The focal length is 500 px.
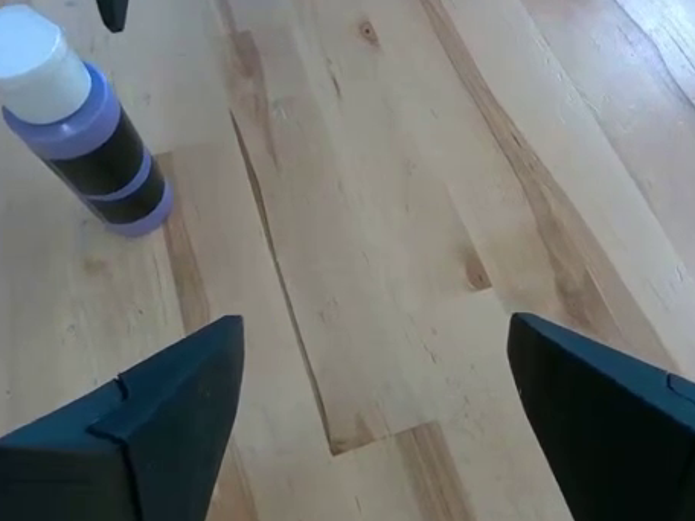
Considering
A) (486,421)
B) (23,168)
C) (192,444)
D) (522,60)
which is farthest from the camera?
(522,60)

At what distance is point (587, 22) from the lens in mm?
277

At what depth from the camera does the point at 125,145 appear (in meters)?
0.176

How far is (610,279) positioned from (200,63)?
0.747ft

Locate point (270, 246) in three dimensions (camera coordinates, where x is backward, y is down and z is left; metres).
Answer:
(-0.222, -0.006, 0.034)

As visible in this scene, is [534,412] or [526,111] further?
[526,111]

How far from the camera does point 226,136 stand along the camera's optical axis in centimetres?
24.3

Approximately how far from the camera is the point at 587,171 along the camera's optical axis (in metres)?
0.241

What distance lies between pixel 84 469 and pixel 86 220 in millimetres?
200

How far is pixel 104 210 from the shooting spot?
197mm

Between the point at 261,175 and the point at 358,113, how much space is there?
59mm

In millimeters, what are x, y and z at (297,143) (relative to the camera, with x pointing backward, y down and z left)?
(-242, -57, 24)

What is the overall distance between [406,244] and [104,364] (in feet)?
0.449

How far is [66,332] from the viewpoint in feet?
0.673

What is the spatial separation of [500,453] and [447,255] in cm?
8.4

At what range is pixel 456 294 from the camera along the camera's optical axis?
216 millimetres

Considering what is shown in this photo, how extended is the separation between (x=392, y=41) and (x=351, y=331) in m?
0.161

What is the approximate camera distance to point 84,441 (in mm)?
57

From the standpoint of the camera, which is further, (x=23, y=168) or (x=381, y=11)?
(x=381, y=11)

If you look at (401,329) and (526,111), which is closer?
(401,329)

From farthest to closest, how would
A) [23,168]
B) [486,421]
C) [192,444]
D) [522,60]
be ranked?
[522,60] → [23,168] → [486,421] → [192,444]

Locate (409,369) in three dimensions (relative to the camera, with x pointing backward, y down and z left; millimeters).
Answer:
(-204, 44, -25)

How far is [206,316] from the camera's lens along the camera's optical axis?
0.687ft
